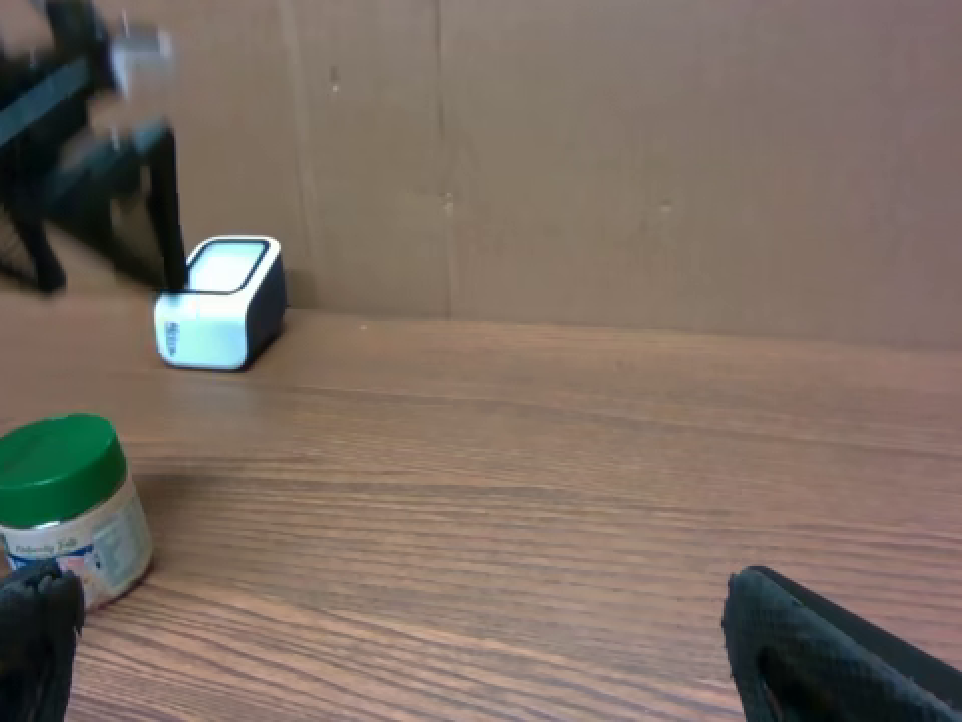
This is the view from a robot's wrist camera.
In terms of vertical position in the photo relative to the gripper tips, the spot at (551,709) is further down.
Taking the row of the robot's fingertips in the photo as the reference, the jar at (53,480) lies above it.
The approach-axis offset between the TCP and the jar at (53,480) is 0.174 m.
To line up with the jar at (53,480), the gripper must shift left.
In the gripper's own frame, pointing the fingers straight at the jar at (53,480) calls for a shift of 0.168 m left and 0.103 m down.
